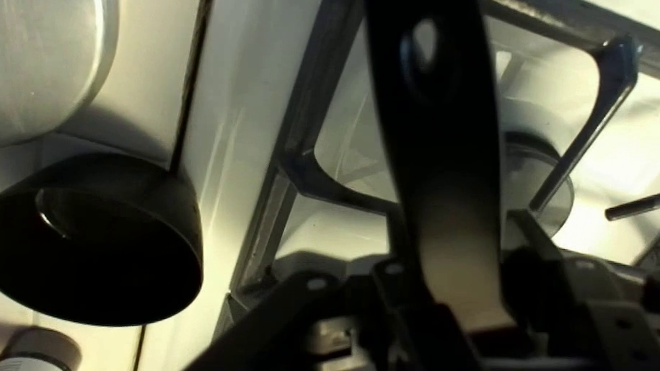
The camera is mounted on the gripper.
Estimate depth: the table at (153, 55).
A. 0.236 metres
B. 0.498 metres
A. 0.236 metres
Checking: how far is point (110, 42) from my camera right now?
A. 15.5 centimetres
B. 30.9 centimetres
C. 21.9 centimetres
C. 21.9 centimetres
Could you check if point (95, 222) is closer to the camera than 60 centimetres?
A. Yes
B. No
A. Yes
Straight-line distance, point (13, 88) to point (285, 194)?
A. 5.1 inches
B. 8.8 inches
A. 5.1 inches
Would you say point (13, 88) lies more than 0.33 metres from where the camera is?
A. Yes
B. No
B. No
